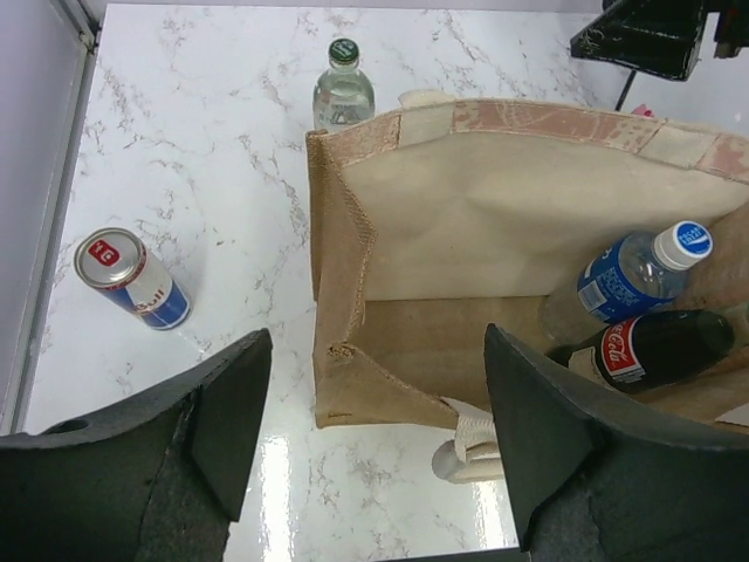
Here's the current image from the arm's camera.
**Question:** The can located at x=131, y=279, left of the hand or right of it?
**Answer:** It's left for the can located at x=131, y=279.

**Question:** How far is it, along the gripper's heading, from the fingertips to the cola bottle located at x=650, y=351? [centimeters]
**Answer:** About 9 centimeters along the axis.

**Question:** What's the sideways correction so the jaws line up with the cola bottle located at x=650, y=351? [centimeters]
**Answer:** 20 centimeters right, approximately.

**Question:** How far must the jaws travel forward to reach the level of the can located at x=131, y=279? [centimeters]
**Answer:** 15 centimeters ahead.

